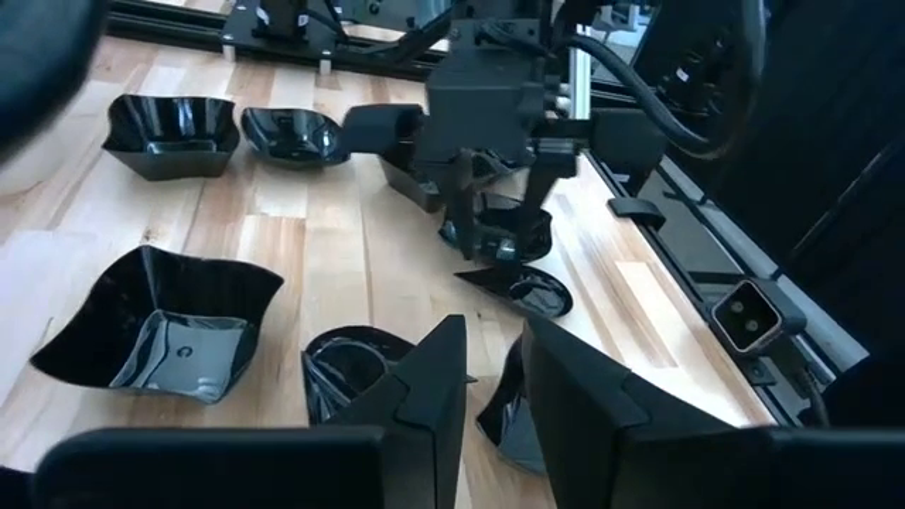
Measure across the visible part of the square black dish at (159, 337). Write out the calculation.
Actual size ≈ 7.6 cm
Edge pixels: (144, 392), (168, 253)
Size in pixels = √((168 - 144)² + (392 - 253)²) = 141 px
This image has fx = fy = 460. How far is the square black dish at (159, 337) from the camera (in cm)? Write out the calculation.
Distance = focal length × actual size / size in pixels = 460 × 7.6 / 141 = 24.8 cm
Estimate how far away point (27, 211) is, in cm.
30.3
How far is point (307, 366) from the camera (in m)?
0.252
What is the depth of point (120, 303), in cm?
24.4
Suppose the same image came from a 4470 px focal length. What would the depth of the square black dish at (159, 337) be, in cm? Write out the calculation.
Distance = focal length × actual size / size in pixels = 4470 × 7.6 / 141 = 240.9 cm
